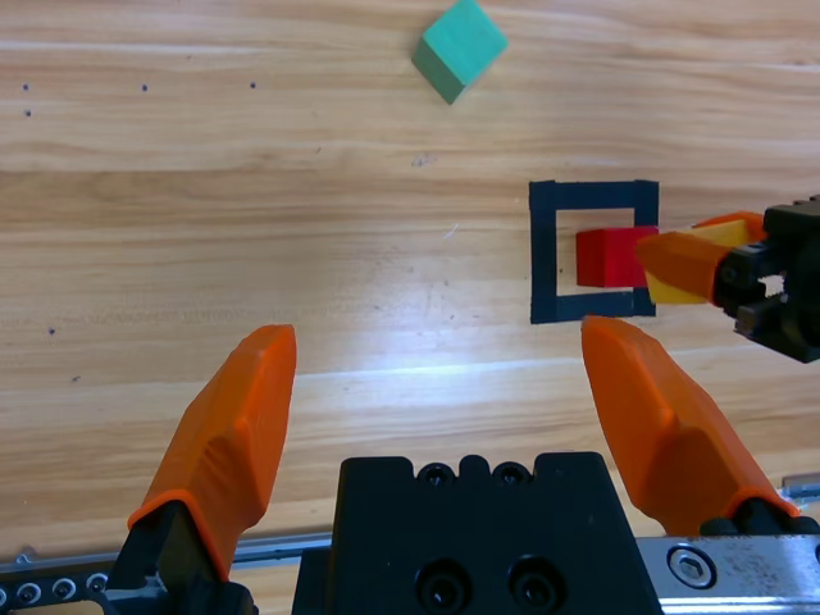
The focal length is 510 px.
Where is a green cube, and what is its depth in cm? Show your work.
Position in the image: (460, 49)
Edges: (433, 23), (482, 72)
Size in the image = sqrt((482 - 433)^2 + (72 - 23)^2) = 69 px
Physical size ≈ 4.2 cm
Distance = focal length * physical size / size in the image = 510 * 4.2 / 69 = 31.0 cm
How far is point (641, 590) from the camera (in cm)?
6.1
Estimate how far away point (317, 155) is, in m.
0.339
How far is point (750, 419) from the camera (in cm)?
40.9
